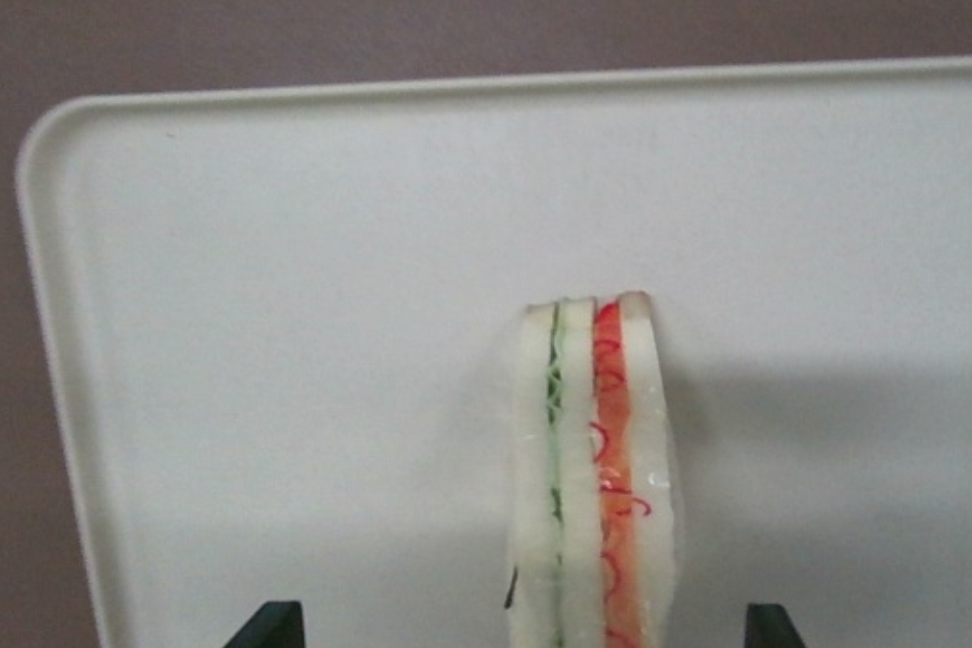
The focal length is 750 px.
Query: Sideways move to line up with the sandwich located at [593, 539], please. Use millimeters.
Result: 15 right
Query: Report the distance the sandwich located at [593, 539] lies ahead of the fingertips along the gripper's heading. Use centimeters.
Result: 5.6
